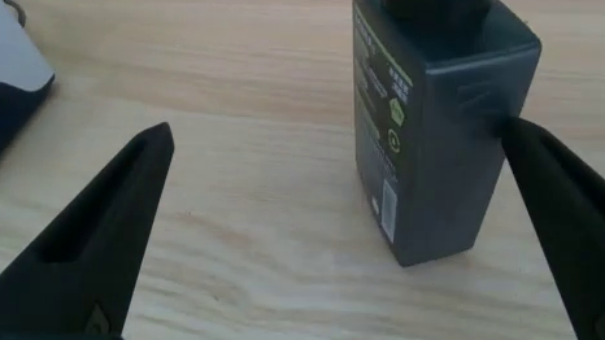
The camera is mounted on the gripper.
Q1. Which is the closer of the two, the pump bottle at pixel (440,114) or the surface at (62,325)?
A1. surface at (62,325)

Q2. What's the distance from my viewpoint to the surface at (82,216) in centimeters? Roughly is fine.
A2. 9

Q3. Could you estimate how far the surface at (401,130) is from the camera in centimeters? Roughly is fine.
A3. 12

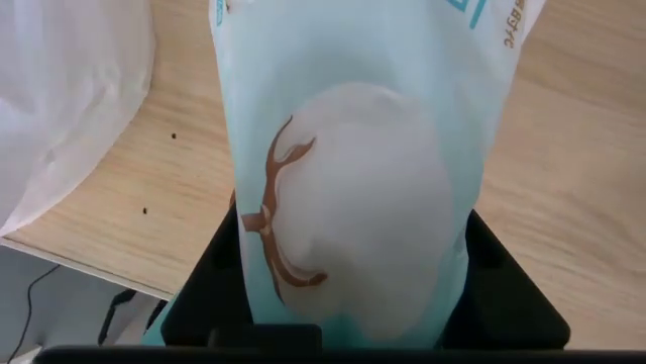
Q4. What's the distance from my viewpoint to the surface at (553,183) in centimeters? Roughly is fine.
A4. 24

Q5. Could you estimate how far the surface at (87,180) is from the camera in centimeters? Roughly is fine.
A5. 23

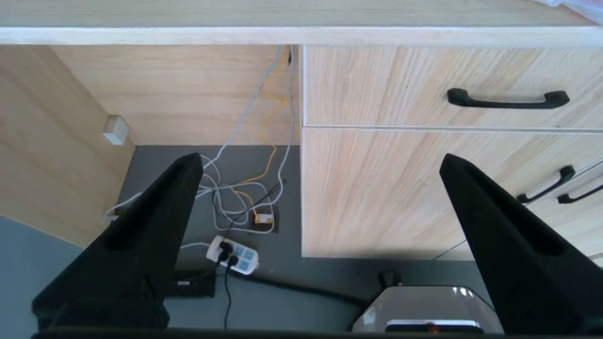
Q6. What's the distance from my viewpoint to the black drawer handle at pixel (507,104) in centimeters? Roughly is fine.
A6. 33

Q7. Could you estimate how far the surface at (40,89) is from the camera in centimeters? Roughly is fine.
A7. 82

